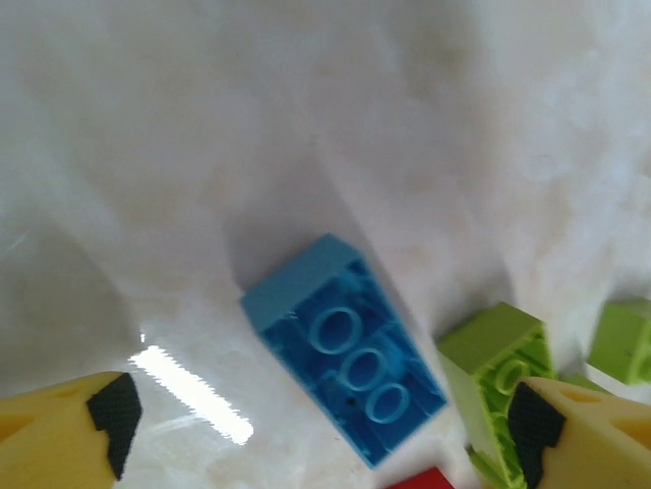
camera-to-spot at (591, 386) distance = 17cm
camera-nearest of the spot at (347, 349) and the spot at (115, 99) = the spot at (115, 99)
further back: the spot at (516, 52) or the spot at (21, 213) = the spot at (516, 52)
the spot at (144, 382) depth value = 11cm
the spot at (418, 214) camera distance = 13cm
